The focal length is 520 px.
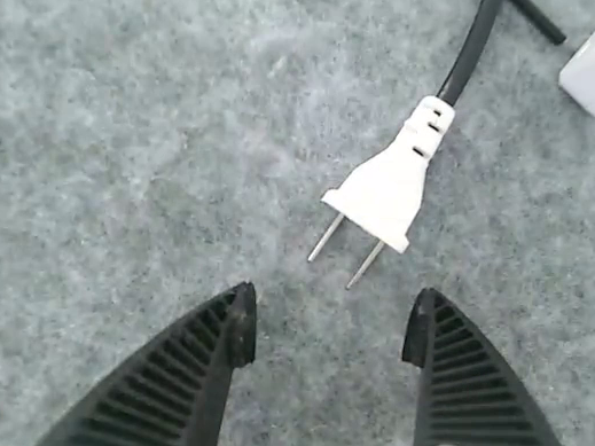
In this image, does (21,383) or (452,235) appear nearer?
(21,383)

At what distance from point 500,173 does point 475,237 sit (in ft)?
0.064

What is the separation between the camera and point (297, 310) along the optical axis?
0.132m

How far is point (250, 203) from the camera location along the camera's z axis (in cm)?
13.1

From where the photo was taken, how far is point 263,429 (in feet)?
0.424

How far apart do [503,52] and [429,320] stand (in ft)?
0.268

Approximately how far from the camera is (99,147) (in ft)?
0.410

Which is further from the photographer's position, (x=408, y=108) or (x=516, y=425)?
(x=408, y=108)

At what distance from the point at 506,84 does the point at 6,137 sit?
0.130 meters

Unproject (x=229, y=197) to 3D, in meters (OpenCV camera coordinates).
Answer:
(-0.017, -0.006, 0.130)

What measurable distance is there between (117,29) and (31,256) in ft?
0.191

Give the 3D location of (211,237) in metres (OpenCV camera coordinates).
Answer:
(-0.021, 0.004, 0.129)

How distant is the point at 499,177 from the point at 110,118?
10.4cm

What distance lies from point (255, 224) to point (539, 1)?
10.5 cm

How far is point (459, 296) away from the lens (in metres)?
0.140

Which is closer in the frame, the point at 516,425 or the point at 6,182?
the point at 516,425

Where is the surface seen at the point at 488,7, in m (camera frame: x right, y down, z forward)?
(0.053, -0.060, 0.144)

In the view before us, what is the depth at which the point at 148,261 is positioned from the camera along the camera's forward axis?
12.6cm

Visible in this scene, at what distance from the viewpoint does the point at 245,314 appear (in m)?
0.114

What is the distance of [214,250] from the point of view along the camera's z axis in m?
0.129

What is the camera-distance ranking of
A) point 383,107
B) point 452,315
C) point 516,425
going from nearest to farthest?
point 516,425
point 452,315
point 383,107

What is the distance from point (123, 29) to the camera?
0.127 m

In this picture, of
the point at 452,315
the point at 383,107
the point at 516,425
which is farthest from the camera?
the point at 383,107
